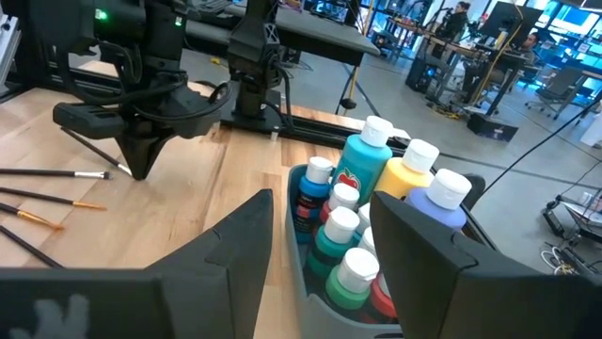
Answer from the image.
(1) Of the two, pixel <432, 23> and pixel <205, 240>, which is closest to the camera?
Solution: pixel <205, 240>
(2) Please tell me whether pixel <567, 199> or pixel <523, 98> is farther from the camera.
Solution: pixel <523, 98>
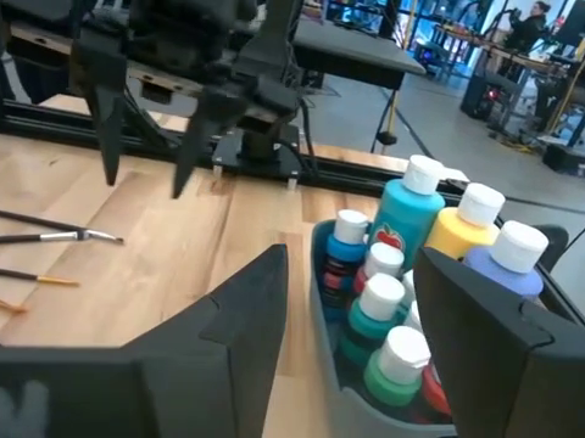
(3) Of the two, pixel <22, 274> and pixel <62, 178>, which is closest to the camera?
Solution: pixel <22, 274>
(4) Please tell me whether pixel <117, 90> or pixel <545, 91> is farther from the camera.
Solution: pixel <545, 91>
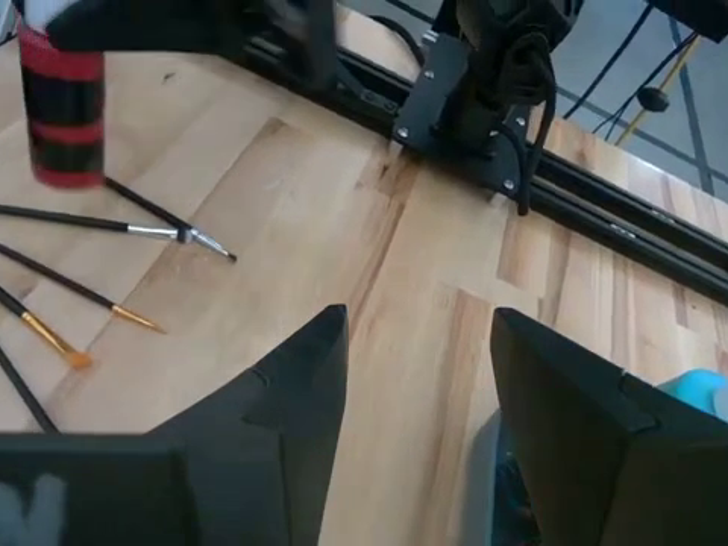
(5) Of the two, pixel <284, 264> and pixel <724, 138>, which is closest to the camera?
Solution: pixel <284, 264>
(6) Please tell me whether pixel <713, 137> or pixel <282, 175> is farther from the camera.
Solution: pixel <713, 137>
